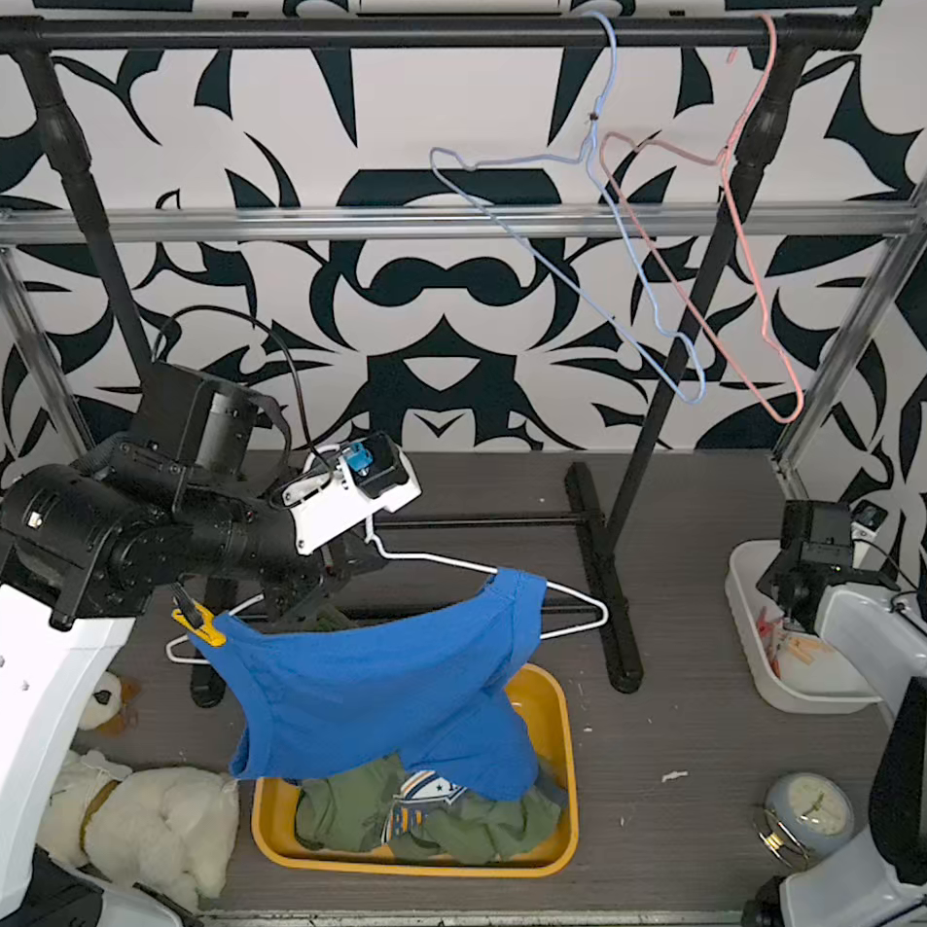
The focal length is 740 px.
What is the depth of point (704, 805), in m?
0.867
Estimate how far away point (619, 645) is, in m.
0.971
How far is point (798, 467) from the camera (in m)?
1.266
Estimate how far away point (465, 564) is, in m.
0.587
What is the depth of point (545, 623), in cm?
62.1
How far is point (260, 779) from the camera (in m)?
0.814
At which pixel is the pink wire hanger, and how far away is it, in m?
(777, 349), 1.134 m
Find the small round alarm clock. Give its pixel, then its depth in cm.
(803, 813), 81.9 cm
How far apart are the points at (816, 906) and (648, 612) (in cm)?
45.2
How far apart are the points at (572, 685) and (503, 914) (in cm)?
29.3
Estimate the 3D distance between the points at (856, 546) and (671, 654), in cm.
27.7
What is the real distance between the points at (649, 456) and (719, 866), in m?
0.474
